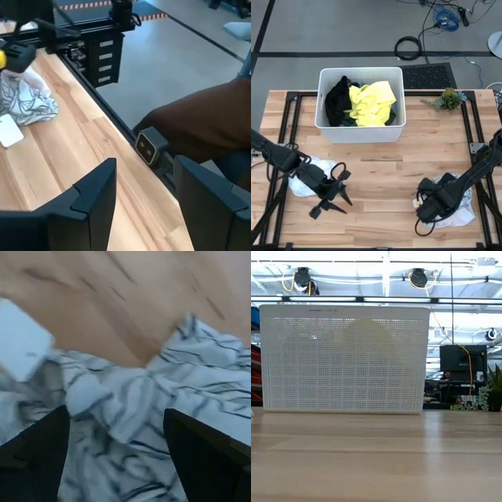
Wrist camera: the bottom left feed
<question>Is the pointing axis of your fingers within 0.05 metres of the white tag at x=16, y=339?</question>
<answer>No.</answer>
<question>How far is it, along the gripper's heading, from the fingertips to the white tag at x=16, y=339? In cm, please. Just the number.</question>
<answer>4</answer>
